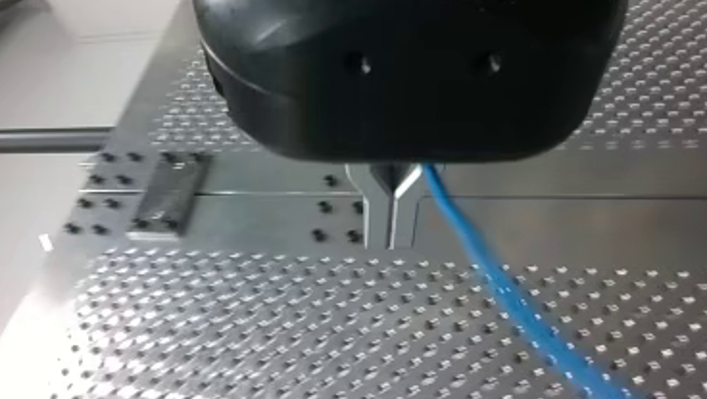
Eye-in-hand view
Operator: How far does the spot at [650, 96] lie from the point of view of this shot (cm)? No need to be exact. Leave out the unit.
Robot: 52
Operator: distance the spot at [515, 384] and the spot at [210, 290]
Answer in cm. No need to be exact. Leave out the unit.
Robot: 25
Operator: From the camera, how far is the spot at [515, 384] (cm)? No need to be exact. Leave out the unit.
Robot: 38
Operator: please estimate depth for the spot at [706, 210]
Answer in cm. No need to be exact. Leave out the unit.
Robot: 44
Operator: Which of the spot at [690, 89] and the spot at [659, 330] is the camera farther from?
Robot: spot at [690, 89]
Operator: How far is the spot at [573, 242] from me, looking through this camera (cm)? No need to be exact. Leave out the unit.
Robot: 44
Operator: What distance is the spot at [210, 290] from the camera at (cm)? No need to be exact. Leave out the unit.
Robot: 48
